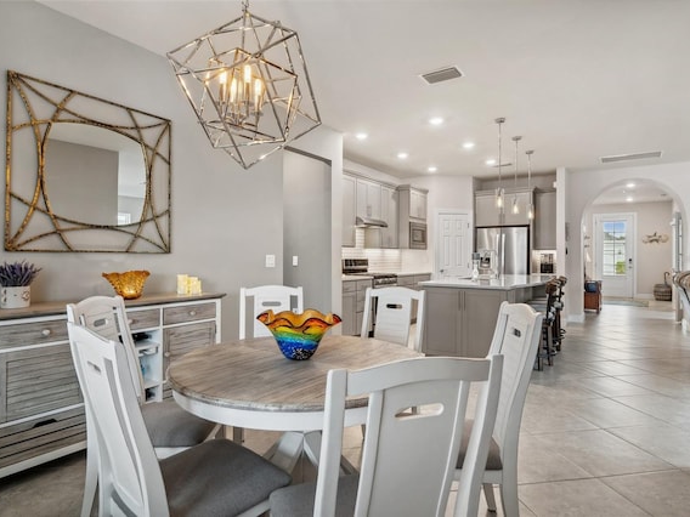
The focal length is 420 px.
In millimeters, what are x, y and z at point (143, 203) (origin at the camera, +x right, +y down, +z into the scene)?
(-1548, -426, 3194)

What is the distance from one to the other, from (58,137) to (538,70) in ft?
12.5

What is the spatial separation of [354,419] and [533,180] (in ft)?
27.4

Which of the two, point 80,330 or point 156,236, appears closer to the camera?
point 80,330

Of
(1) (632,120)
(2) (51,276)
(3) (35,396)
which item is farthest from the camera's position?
(1) (632,120)

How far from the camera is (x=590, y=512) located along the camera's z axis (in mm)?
2083

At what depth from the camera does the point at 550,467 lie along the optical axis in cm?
252

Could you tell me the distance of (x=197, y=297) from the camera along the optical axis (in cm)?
309

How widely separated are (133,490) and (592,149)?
721 centimetres

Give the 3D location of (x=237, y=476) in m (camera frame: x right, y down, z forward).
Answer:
(-0.36, 0.73, 1.39)

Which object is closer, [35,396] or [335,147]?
[35,396]

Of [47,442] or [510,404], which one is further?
[47,442]

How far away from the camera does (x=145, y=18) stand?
283 centimetres

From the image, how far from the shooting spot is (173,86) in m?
3.43

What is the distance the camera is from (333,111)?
4.67m

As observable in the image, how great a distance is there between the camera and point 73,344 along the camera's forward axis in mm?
1324

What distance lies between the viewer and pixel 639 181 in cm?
790

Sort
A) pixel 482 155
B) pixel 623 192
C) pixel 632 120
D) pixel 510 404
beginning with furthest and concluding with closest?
pixel 623 192 > pixel 482 155 > pixel 632 120 > pixel 510 404

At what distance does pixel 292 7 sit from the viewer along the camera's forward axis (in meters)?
2.73

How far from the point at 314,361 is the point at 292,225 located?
407cm

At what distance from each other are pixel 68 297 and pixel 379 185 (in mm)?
5372

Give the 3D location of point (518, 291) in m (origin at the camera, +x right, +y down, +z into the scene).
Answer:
(1.99, 0.38, 4.92)

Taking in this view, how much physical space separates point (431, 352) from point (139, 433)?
4338mm
